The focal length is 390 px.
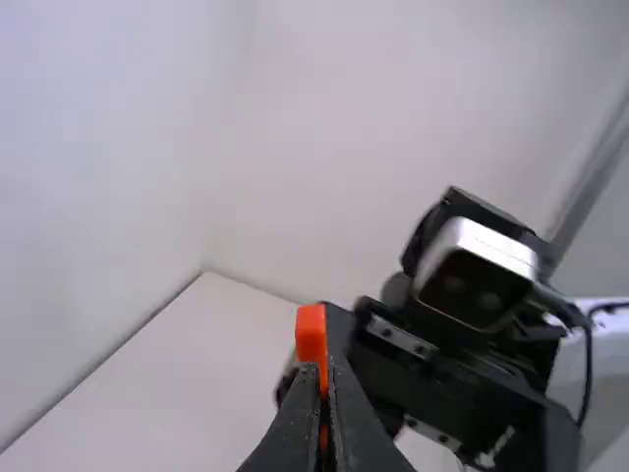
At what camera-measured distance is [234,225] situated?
102.1cm

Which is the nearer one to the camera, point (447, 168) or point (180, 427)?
point (180, 427)

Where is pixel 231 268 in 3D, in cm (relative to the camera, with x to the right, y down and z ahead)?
(-25.4, 8.1, 106.6)

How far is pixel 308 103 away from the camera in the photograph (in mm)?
889

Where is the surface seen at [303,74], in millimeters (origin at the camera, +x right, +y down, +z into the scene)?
(-45, -376, 870)

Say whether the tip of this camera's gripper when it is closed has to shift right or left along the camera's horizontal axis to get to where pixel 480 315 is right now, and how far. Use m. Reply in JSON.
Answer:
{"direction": "right", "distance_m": 0.073}

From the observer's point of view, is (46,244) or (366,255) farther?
(366,255)

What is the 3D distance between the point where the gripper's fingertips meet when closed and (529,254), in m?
0.119

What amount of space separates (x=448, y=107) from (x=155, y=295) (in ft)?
2.483

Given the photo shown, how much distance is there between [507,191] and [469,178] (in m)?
0.091

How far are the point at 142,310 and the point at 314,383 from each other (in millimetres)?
803

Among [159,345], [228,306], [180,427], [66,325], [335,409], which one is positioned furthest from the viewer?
[228,306]

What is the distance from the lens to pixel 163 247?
785 millimetres

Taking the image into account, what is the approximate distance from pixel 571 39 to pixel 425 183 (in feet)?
1.300

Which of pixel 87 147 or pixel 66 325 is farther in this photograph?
pixel 66 325

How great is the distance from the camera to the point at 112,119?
1.705 feet

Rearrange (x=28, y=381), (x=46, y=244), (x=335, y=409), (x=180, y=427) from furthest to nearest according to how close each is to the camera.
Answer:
(x=180, y=427)
(x=28, y=381)
(x=46, y=244)
(x=335, y=409)

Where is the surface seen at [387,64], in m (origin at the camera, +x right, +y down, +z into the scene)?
(0.141, -0.382, 0.833)

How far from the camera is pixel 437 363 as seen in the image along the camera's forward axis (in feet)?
0.636

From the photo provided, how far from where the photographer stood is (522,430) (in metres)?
0.190

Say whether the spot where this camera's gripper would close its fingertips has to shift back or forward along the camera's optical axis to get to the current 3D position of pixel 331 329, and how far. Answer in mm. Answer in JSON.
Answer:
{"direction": "forward", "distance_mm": 83}

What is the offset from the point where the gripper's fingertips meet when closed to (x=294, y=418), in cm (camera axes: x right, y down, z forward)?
(-0.5, -0.4, -3.0)

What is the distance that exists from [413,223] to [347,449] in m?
0.908

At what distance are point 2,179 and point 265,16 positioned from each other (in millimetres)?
657

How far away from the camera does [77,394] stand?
600 mm

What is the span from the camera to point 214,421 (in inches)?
24.91

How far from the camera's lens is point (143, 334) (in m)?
0.762
